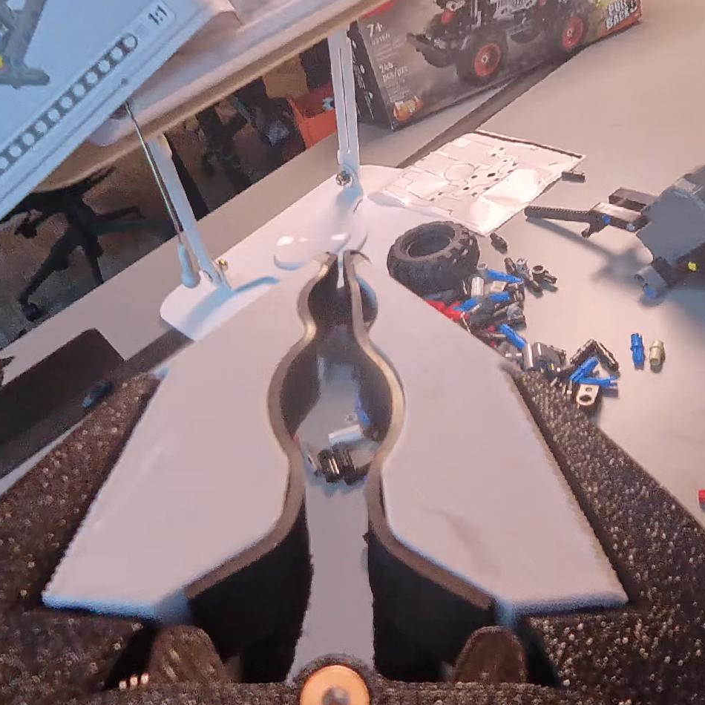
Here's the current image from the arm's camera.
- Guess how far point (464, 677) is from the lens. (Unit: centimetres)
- 5.9cm
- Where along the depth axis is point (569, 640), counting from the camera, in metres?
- 0.063m
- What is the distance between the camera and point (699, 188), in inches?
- 10.4in
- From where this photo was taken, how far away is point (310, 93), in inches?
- 92.6in
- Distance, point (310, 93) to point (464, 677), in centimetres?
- 254.0cm
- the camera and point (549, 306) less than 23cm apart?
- no
